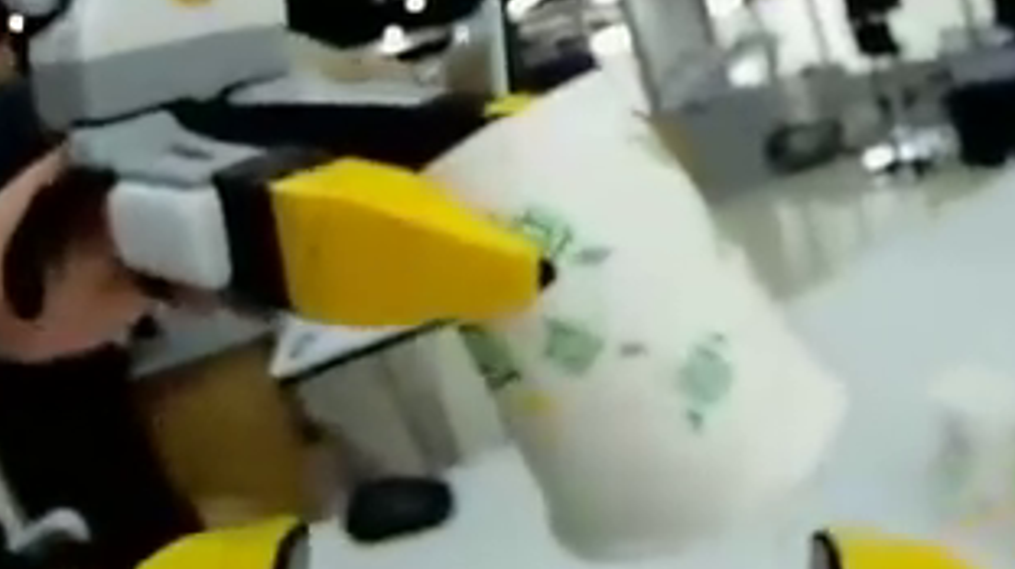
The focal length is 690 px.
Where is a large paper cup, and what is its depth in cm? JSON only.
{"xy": [665, 401], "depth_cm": 11.9}
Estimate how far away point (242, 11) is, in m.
0.189
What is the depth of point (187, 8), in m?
0.170
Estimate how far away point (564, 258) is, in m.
0.120
